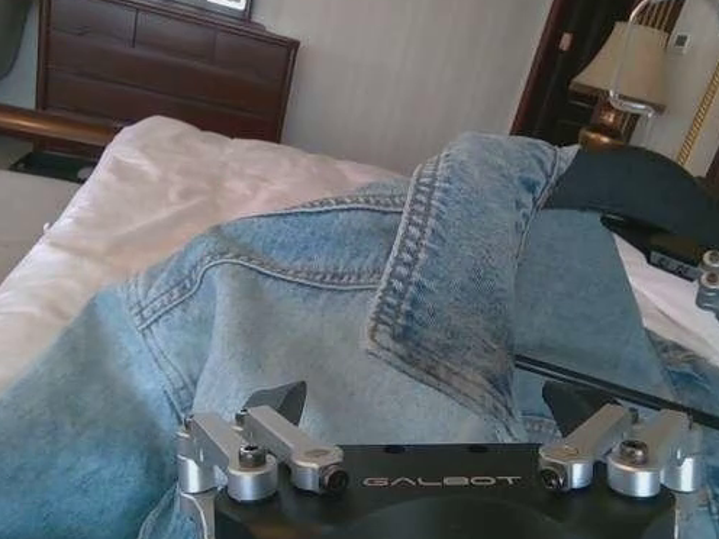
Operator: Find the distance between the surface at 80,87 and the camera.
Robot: ~2.78 m
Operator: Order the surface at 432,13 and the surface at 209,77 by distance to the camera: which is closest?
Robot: The surface at 209,77
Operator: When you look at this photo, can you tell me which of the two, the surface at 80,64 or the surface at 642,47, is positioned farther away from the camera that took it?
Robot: The surface at 80,64
